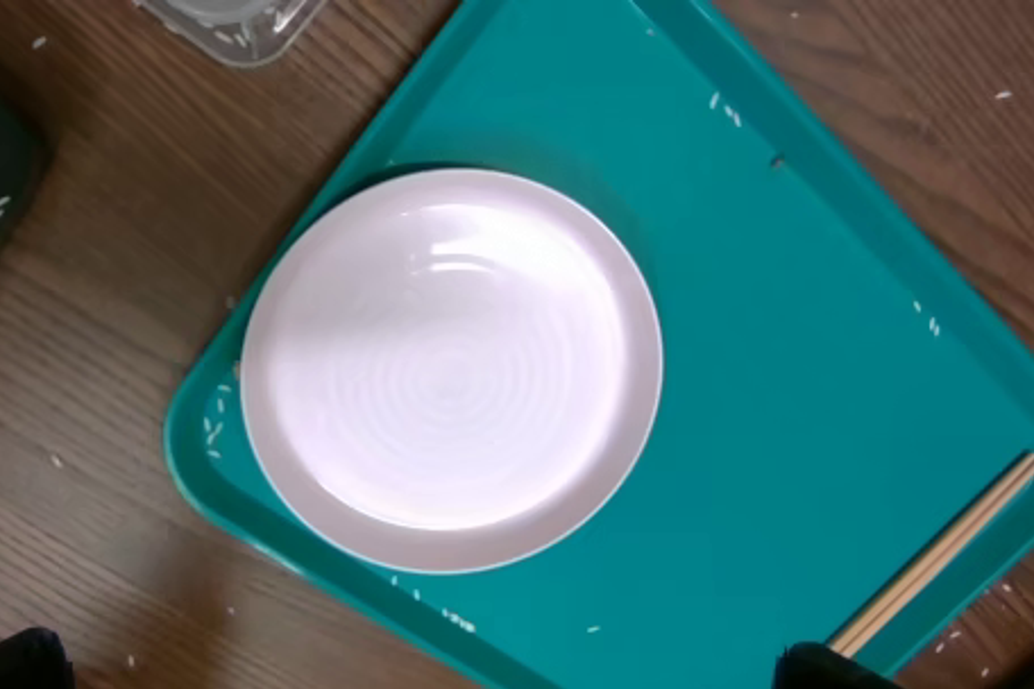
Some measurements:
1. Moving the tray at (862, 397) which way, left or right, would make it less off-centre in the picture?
Left
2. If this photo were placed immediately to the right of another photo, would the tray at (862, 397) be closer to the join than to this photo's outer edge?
No
